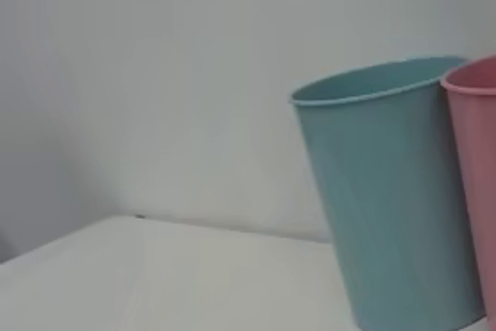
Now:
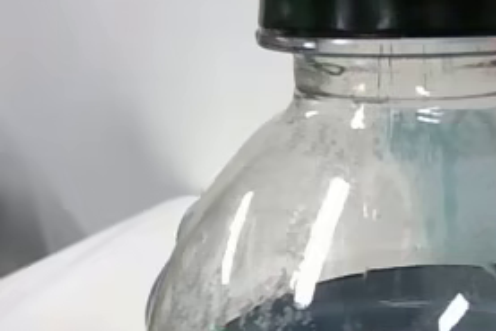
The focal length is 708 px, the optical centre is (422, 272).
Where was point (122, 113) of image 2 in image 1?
[56, 127]
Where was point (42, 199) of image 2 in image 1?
out of view
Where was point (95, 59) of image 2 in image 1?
[32, 76]
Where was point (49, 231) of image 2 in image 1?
out of view
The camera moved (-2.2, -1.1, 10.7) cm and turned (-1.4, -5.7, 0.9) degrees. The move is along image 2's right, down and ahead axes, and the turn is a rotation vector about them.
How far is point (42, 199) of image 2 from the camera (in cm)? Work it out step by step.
Match in image 1: out of view, so can't triangulate
Depth by eye ≈ 158.2 cm
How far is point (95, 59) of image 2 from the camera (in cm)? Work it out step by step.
Match in image 1: (32, 76)
Lens distortion: too large to triangulate
Depth by eye ≈ 110.6 cm
